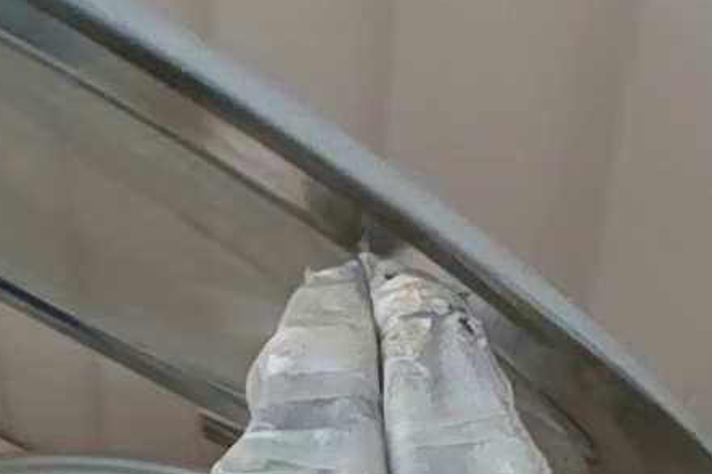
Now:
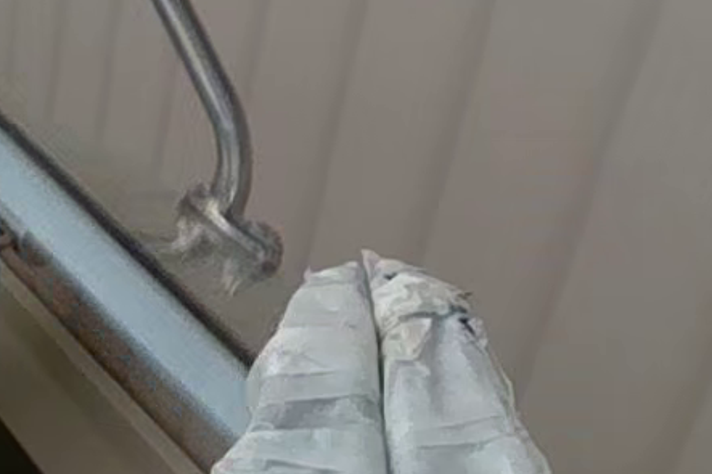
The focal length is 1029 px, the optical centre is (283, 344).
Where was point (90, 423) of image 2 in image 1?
out of view
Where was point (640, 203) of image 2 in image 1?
out of view
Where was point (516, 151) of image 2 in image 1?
out of view
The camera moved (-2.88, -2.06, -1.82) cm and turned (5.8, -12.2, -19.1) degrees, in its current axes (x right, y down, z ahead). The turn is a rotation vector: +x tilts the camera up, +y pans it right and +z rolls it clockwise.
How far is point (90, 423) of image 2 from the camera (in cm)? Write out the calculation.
Same point in image 1: out of view, so can't triangulate
Depth ≈ 68.9 cm
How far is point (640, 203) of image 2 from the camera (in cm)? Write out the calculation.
Same point in image 1: out of view, so can't triangulate
Depth ≈ 37.4 cm
